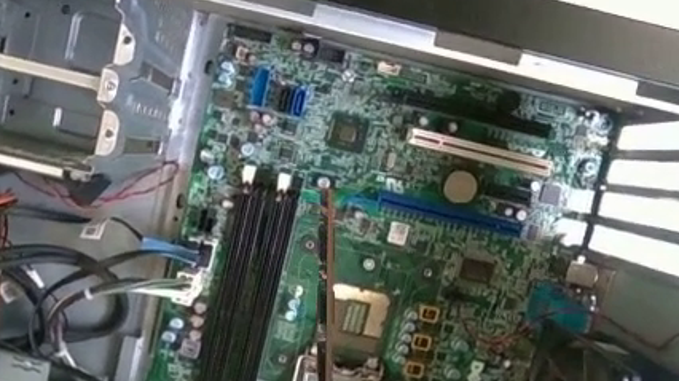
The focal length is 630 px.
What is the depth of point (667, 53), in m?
0.221
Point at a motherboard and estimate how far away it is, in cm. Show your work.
Position in the image: (456, 172)
Edge pixels: (186, 218), (532, 302)
Apparent size = √((532 − 186)² + (302 − 218)²) = 356 px
True size ≈ 22.3 cm
Distance from the camera = focal length × true size ÷ apparent size = 630 × 22.3 ÷ 356 = 39.5 cm
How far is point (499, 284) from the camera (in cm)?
39.3
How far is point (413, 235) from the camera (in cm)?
38.8
